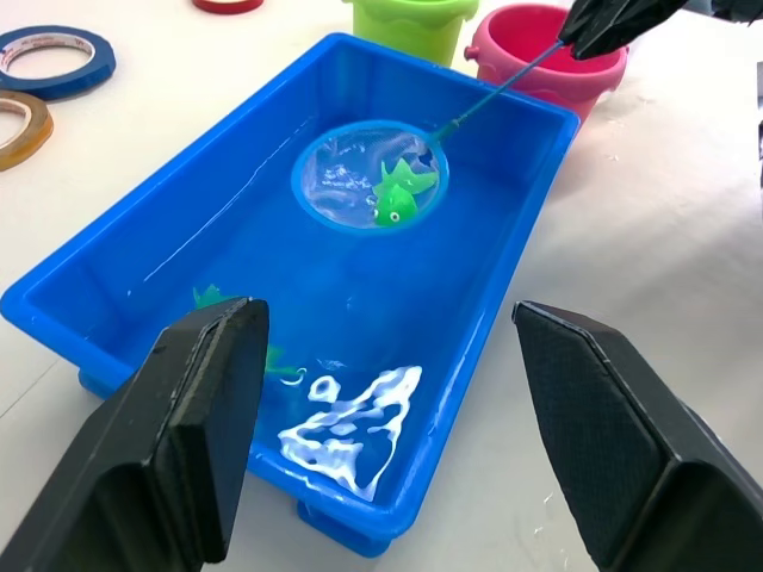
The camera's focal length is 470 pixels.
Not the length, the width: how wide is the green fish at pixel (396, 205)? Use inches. approx. 0.9 in
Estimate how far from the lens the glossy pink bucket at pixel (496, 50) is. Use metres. approx. 0.318 m
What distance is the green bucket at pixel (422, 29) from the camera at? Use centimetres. approx. 32.3 cm
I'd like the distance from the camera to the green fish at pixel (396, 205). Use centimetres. approx. 22.7 cm
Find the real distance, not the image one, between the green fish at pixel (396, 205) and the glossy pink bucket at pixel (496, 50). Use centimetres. approx. 17.0 cm
